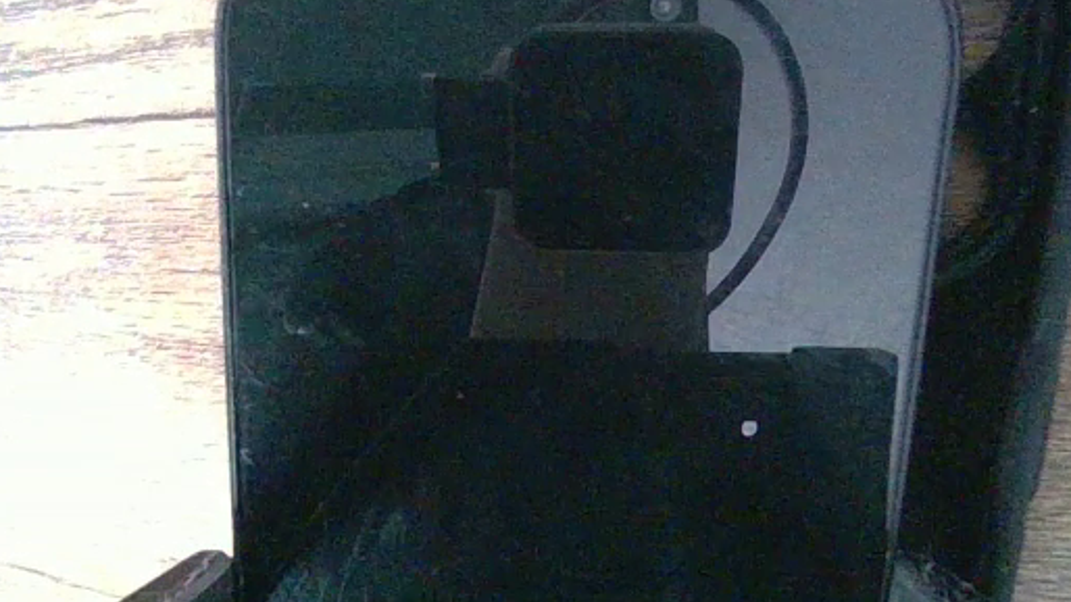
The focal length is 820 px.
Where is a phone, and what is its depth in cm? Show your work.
Position in the image: (582, 186)
Edge pixels: (230, 358), (917, 358)
Size in pixels = 917 - 230 = 687 px
Real size ≈ 6.8 cm
Distance = focal length × real size / size in pixels = 820 × 6.8 / 687 = 8.1 cm
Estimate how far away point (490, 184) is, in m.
0.078
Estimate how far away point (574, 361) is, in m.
0.080
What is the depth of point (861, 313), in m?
0.078
